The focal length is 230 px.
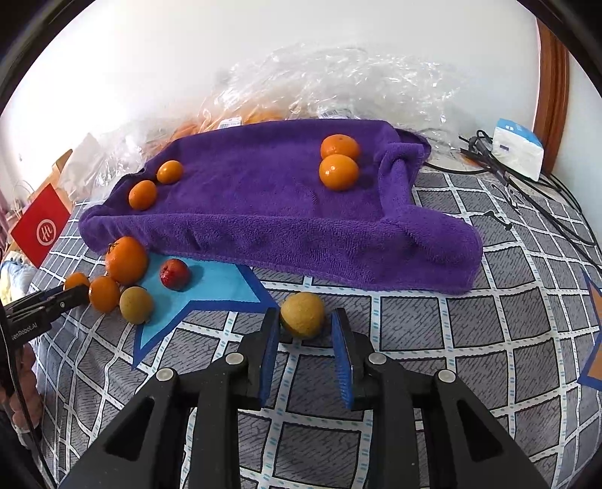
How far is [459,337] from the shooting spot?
104 millimetres

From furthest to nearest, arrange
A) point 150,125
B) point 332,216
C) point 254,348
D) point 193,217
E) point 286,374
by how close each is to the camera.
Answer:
point 150,125, point 332,216, point 193,217, point 286,374, point 254,348

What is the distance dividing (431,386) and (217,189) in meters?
0.246

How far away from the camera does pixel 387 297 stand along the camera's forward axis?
130 mm

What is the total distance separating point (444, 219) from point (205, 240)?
15.5 cm

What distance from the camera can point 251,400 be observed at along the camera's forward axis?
6.3 centimetres

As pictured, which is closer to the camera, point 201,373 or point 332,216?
point 201,373

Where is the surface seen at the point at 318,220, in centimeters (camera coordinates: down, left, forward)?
(-2.0, -0.7, 12.7)

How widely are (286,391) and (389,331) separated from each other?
6.3cm

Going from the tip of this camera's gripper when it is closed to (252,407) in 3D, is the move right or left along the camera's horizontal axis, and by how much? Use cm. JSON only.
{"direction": "left", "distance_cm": 1.9}

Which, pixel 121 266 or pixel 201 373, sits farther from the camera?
pixel 121 266

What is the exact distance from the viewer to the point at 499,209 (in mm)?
158

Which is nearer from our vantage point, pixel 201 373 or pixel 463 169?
pixel 201 373

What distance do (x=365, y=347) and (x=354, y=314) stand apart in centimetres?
4.1

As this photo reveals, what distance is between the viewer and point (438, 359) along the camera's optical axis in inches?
3.91

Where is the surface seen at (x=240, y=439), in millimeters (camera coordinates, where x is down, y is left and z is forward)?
(90, 32, 84)

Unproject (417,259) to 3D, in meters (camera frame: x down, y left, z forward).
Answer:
(0.002, -0.064, 0.121)

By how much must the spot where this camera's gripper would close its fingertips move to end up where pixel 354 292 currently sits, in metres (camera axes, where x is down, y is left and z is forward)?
(-0.015, -0.028, 0.007)

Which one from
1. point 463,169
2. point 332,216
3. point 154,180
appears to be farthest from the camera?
point 154,180

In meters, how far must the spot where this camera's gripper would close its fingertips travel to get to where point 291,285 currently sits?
0.026

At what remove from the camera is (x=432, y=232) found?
11.3 centimetres

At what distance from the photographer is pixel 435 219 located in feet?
0.380

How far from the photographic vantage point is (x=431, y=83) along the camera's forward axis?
0.235 metres

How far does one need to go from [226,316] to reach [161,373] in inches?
2.90

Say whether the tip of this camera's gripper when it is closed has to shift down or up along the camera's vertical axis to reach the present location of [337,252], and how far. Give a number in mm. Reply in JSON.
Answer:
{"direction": "up", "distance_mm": 38}

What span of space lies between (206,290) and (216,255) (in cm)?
2.6

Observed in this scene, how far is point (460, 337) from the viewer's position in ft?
0.341
